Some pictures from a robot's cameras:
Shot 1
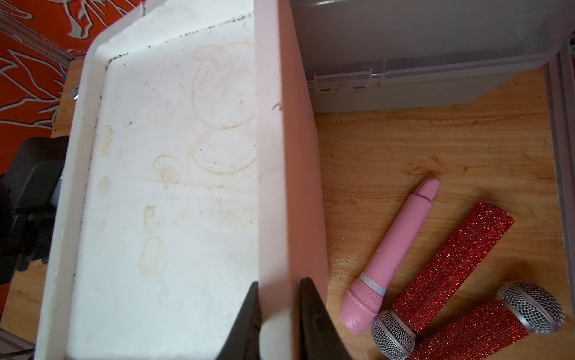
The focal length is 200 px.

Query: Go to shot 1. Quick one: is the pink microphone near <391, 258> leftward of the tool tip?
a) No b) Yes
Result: a
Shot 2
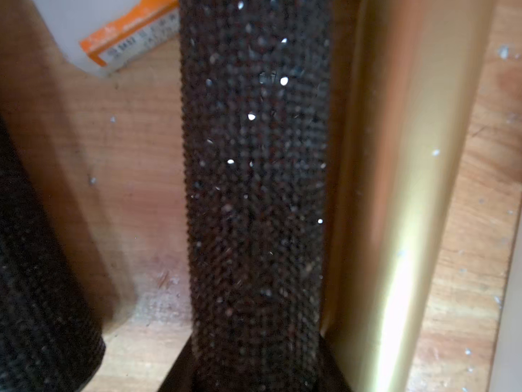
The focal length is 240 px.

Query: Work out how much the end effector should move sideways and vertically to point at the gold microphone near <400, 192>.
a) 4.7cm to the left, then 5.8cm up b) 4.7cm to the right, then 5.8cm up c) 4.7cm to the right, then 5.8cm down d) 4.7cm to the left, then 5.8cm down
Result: b
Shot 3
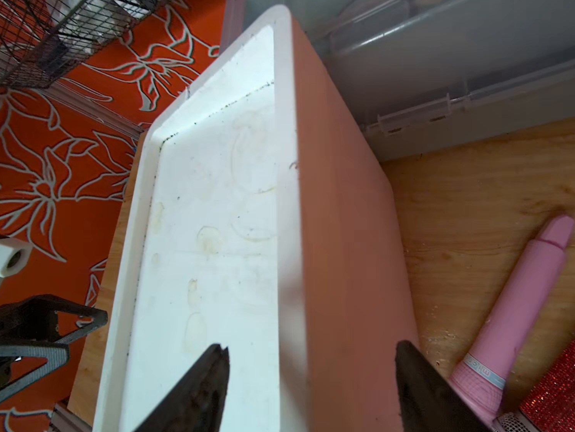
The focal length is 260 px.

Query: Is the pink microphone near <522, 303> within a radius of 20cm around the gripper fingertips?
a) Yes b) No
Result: b
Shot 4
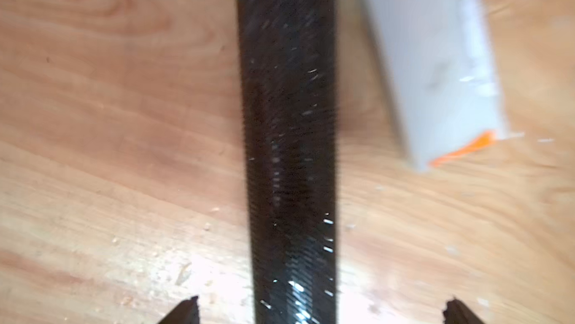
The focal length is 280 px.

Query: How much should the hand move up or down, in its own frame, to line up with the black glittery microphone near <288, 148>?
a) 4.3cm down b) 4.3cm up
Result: b
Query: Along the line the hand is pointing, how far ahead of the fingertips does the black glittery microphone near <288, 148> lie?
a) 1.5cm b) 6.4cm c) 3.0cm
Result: c
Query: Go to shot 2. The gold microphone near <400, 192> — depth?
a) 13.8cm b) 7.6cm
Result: b
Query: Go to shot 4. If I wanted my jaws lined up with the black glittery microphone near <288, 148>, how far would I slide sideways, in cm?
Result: 1.0cm to the left
